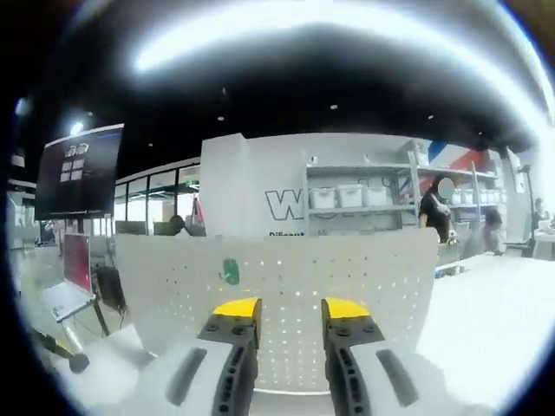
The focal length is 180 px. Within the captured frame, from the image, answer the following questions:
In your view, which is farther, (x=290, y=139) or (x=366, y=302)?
(x=290, y=139)

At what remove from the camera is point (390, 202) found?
102.69 inches

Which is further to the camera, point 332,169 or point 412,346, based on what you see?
point 332,169

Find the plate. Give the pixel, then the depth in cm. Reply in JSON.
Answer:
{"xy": [373, 277], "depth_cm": 25.0}

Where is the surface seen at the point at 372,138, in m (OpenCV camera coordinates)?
(1.428, -1.273, 2.708)

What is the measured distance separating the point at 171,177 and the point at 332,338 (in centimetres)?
467.3

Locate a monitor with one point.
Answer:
(77,169)

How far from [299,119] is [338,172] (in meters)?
1.009

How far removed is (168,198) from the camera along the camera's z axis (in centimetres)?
364.8

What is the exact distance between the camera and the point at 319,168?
2.237 metres

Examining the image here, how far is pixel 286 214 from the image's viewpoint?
2.789 metres

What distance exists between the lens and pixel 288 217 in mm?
2784

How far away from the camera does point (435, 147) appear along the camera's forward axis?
2556mm

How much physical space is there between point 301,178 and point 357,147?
42.65 inches

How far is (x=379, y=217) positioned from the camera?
2554 millimetres

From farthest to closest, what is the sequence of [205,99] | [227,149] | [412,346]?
[227,149]
[205,99]
[412,346]

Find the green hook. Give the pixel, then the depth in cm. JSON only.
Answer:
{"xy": [229, 271], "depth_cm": 27.3}

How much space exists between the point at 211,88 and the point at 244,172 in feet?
4.680

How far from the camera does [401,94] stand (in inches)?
68.03

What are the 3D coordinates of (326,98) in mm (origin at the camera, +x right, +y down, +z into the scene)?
(500, -1507, 2038)
